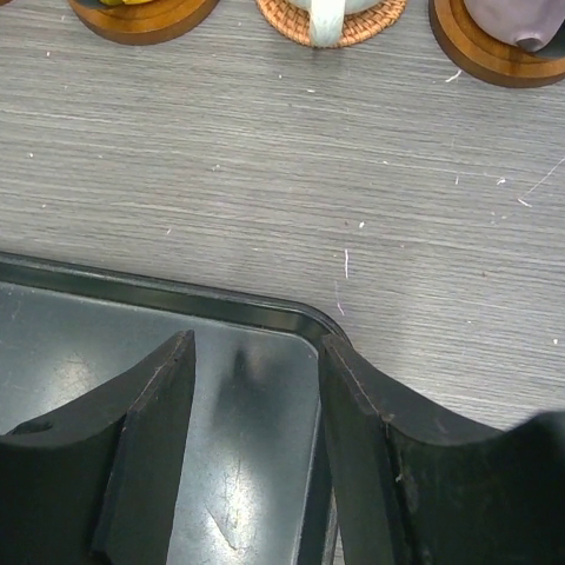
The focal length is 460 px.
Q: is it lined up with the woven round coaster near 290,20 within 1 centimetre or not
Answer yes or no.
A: No
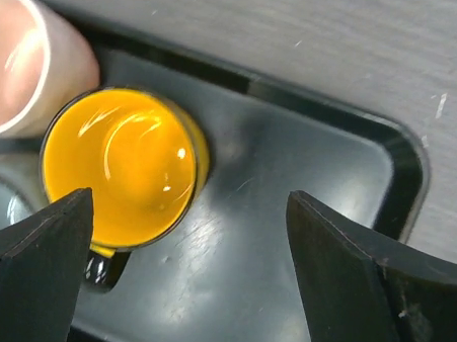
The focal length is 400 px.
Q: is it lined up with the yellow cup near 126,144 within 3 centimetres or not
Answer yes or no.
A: No
